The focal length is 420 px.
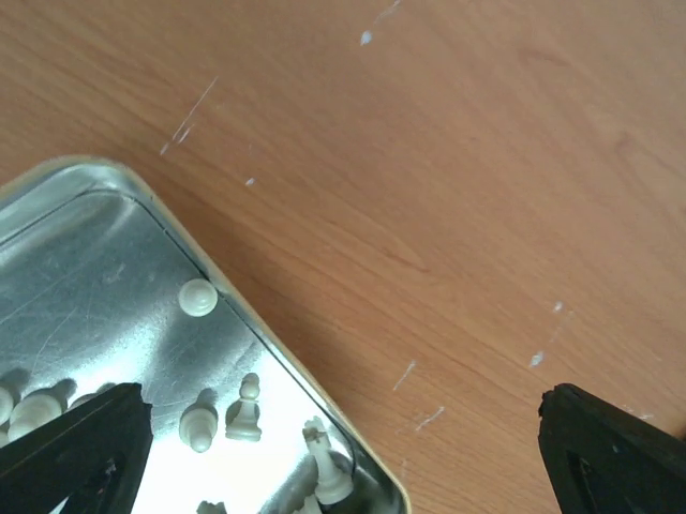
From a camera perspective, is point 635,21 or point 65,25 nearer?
point 65,25

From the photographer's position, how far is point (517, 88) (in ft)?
0.900

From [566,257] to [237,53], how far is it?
23.9cm

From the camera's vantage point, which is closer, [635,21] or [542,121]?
[542,121]

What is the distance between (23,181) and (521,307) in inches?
10.48

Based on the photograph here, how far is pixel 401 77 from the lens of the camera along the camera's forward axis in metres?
0.240

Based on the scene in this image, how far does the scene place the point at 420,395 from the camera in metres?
0.230

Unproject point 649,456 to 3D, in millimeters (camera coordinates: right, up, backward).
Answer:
(48, -31, -65)

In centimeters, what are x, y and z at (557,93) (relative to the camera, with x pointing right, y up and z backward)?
(15.2, 11.5, -28.9)

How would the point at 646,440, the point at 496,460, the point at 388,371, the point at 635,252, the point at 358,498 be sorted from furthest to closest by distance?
1. the point at 635,252
2. the point at 496,460
3. the point at 388,371
4. the point at 358,498
5. the point at 646,440

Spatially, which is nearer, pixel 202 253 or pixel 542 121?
pixel 202 253

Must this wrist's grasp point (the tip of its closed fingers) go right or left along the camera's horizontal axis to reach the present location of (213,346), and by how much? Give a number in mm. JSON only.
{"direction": "left", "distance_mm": 57}

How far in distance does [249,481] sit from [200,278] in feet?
0.310

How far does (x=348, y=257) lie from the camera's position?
0.718 ft

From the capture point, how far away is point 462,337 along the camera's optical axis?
244 millimetres

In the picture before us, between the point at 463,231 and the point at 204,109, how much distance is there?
157 millimetres

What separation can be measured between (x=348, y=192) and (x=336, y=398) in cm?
10.6

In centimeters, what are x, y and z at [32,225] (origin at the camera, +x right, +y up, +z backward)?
(-11.9, 1.3, -16.1)

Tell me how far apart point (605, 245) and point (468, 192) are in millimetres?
124

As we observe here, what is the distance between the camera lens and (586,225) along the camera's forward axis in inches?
11.47

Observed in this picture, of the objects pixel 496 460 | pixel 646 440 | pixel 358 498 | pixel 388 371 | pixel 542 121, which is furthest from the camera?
pixel 542 121

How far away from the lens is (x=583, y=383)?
280 mm

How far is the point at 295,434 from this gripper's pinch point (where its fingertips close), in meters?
0.117

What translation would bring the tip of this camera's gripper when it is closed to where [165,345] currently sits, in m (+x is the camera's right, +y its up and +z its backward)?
(-0.076, -0.002, -0.084)

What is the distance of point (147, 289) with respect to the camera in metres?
0.177

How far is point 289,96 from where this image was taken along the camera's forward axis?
0.213m

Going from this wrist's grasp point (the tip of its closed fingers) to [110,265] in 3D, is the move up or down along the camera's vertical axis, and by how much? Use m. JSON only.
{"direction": "up", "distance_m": 0.032}
